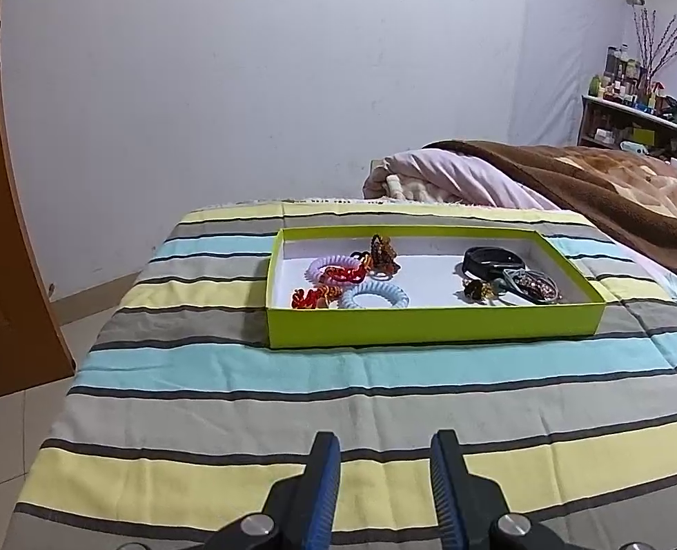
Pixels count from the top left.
Q1. What's the 3D distance pixel (638, 36) to pixel (193, 76)? Tell me briefly.
A1. Straight-line distance, pixel (638, 36) to pixel (193, 76): 268.1 centimetres.

Q2. Is pixel (416, 483) more than 10 centimetres from where the picture was taken?
A2. yes

Q3. If I'm looking through this camera, how far away is pixel (193, 76)? Tell me briefly.
A3. Pixel (193, 76) has a depth from the camera of 116.4 centimetres.

Q4. From the viewpoint of this shot, is pixel (170, 152) under 200 centimetres away?
A4. yes

Q5. Of pixel (667, 219) and pixel (638, 36), which sits deeper in the scene? Tell me briefly.
A5. Depth comparison of pixel (667, 219) and pixel (638, 36): the farther is pixel (638, 36).

Q6. Next: pixel (605, 87) or pixel (246, 342), which is closer to the camera? Tell me briefly.
A6. Of the two, pixel (605, 87) and pixel (246, 342), the one nearest the camera is pixel (246, 342).

Q7. What's the 3D distance pixel (667, 219) to pixel (416, 483)? Tell me briefly.
A7. A string stretched from pixel (667, 219) to pixel (416, 483) would measure 80.5 centimetres.

